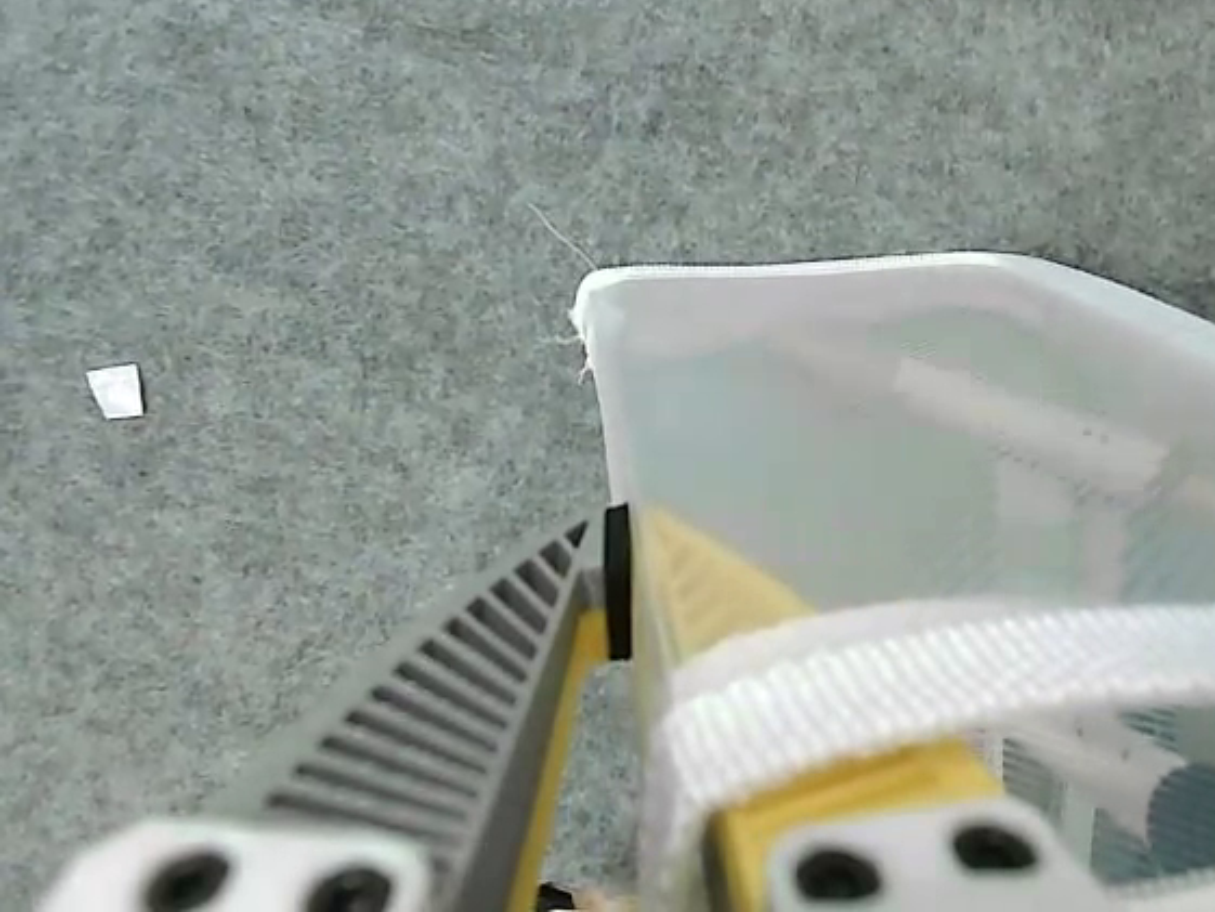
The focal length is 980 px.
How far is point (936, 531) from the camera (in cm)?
25.5
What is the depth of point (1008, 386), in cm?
25.5
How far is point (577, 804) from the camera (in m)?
0.28
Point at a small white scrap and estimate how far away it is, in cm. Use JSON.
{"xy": [118, 391], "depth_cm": 26.5}
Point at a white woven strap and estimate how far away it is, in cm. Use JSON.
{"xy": [912, 674], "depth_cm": 9.3}
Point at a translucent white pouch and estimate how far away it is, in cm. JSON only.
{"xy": [1075, 523], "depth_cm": 25.2}
